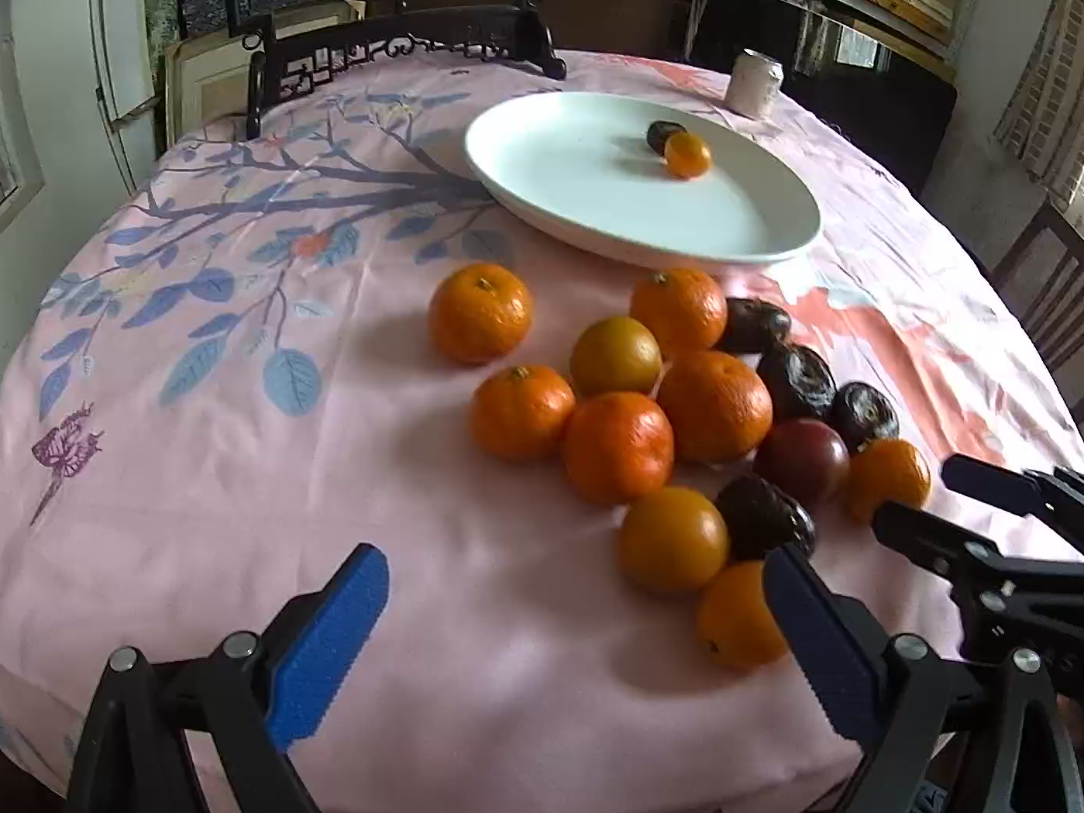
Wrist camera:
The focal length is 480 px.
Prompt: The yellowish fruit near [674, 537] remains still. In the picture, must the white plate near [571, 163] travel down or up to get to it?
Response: down

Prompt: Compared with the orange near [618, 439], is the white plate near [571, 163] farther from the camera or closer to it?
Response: farther

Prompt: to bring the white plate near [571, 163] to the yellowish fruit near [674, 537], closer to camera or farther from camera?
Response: closer

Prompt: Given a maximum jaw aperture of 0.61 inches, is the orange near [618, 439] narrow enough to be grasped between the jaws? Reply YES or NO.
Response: NO.

